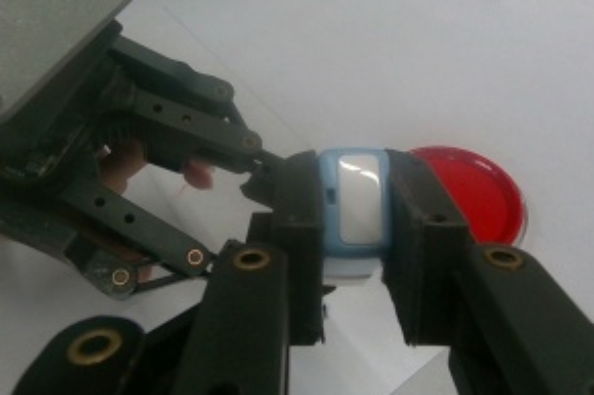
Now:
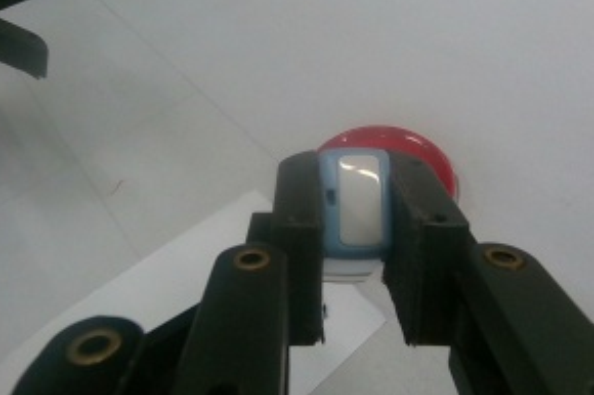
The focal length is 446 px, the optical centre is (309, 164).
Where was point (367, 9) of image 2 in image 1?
[430, 30]
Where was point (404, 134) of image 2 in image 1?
[473, 157]
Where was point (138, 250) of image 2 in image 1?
hidden
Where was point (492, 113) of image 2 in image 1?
[561, 141]
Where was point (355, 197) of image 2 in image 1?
moved
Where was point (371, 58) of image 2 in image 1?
[434, 79]
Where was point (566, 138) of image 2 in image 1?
out of view
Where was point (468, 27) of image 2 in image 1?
[534, 53]
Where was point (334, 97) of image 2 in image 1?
[397, 116]
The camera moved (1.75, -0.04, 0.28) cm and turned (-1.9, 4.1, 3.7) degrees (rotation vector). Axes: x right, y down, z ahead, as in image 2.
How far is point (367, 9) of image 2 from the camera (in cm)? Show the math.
Same point in image 1: (430, 30)
Lens distortion: small
Corrected for the turn = (430, 30) rotated by (1.9, -4.1, -3.7) degrees = (388, 9)
Parallax in x = 388 - 367 = 21 px
Pixels from centre = 388 - 309 = 79 px
Depth = (focal length · move right - pixels from centre · move ahead) / parallax = (446 · 1.75 - 79 · 0.28) / 21 = (780.5 - 22.12) / 21 = 758.38 / 21 = 36.1 cm
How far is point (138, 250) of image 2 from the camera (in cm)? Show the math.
Same point in image 1: hidden, so can't triangulate
Depth ≈ 23.2 cm
